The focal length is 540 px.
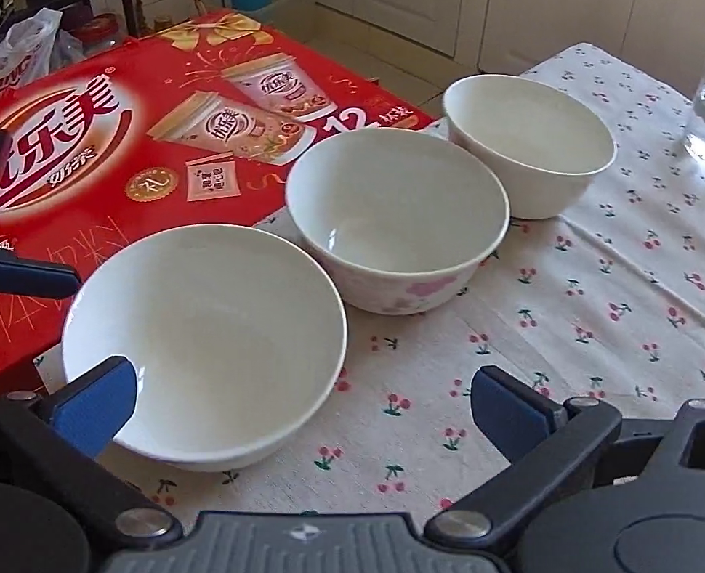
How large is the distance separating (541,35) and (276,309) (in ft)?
4.058

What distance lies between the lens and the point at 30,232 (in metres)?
0.333

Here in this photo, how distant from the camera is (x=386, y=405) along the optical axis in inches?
9.49

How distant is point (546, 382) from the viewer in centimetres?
25.3

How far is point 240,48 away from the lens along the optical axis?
0.506 meters

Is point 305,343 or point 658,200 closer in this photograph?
point 305,343

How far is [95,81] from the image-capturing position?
458 mm

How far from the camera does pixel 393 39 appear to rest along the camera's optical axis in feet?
4.925

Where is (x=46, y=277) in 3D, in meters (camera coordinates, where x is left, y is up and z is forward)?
(0.122, 0.002, 0.193)

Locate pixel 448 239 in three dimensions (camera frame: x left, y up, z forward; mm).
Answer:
(-51, 25, 286)

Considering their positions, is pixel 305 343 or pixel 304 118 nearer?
pixel 305 343

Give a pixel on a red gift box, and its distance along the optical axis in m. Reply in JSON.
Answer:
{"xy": [149, 157], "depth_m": 0.390}

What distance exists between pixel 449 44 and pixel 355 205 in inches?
50.77

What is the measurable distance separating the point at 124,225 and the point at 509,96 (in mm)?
275

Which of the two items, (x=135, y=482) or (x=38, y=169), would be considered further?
(x=38, y=169)

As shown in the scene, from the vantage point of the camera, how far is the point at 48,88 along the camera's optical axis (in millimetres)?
451

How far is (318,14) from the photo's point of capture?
1614 millimetres

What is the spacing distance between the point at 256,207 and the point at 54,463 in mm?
298
